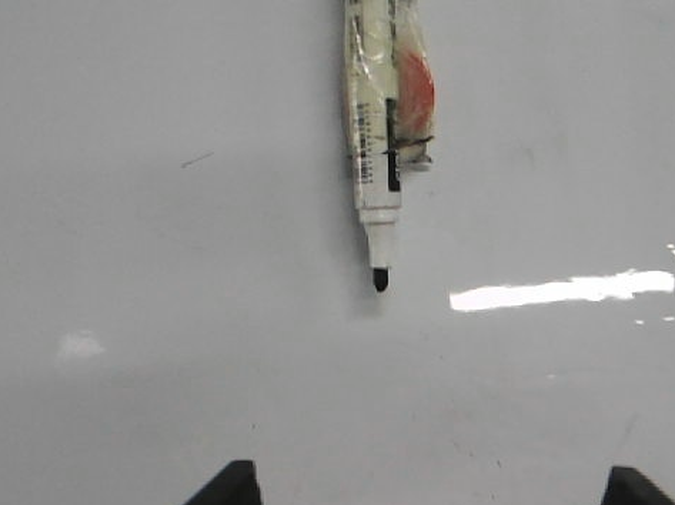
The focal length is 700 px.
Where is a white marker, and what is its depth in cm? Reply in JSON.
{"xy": [371, 77], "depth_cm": 21.0}
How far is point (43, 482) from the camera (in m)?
0.241
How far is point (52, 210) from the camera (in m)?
0.233
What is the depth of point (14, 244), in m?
0.234
